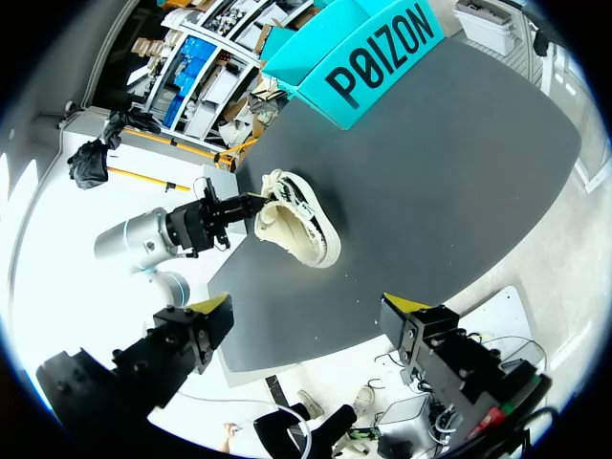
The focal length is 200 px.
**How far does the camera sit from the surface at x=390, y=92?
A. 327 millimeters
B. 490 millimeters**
A. 327 millimeters

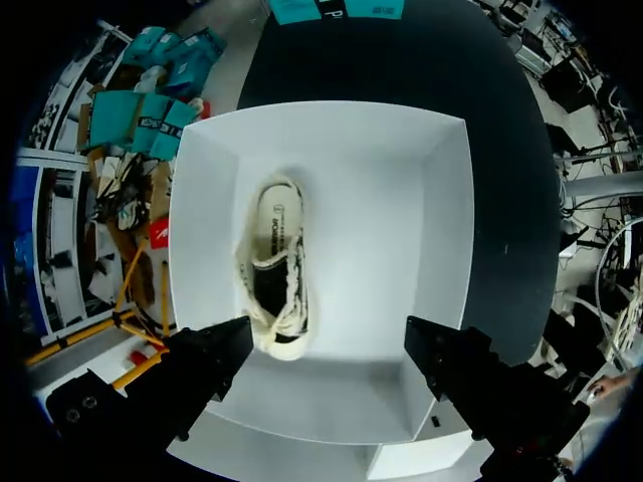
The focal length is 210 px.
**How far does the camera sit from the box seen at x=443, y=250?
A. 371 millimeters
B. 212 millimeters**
B. 212 millimeters

